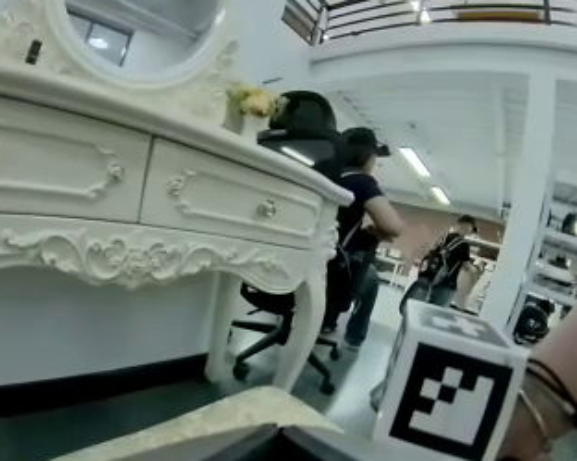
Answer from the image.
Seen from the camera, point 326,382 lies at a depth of 106.8 centimetres.
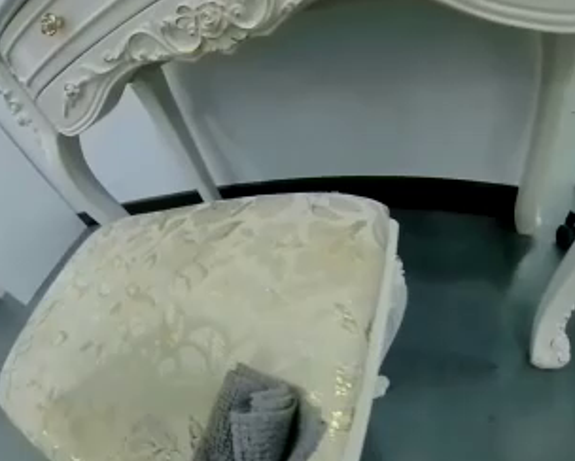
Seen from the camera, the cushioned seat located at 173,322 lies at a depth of 15.9 centimetres.
